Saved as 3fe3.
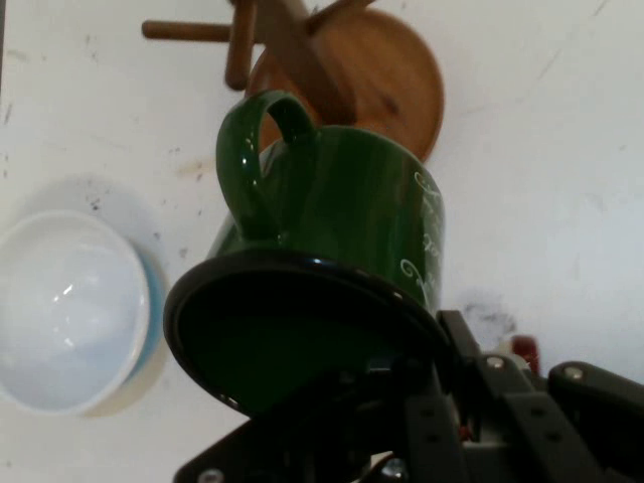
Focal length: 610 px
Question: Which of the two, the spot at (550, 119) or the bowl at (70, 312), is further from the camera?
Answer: From the camera's viewpoint, the farther of the spot at (550, 119) and the bowl at (70, 312) is the bowl at (70, 312).

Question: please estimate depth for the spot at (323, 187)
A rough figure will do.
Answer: Relative to the camera, the spot at (323, 187) sits at a depth of 17 centimetres.

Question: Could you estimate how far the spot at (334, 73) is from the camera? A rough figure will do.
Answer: The depth of the spot at (334, 73) is 38 centimetres.

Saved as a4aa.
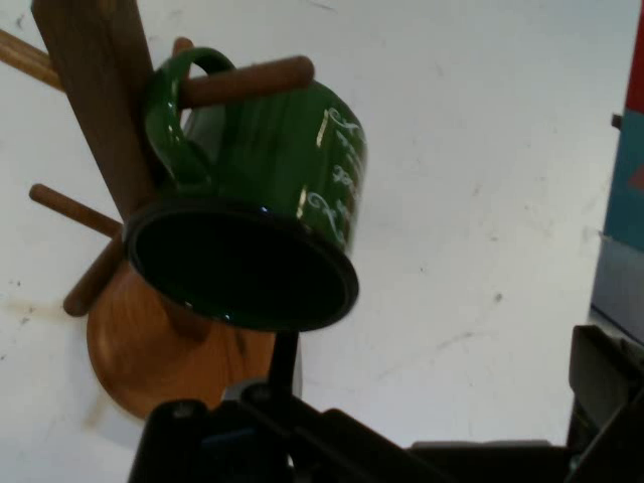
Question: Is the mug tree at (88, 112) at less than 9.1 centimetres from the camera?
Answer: No.

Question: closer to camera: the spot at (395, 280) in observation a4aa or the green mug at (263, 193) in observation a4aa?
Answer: Of the green mug at (263, 193) in observation a4aa and the spot at (395, 280) in observation a4aa, the one nearer the lens is the green mug at (263, 193) in observation a4aa.

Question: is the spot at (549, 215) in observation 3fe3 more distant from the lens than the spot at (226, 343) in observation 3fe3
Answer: Yes.

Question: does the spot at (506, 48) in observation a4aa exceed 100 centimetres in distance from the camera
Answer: No.

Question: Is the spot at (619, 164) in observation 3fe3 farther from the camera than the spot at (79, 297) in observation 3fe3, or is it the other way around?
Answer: Between the spot at (619, 164) in observation 3fe3 and the spot at (79, 297) in observation 3fe3, the object deeper in the scene is the spot at (79, 297) in observation 3fe3.

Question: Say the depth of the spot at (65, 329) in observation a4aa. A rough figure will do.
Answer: The depth of the spot at (65, 329) in observation a4aa is 45 centimetres.

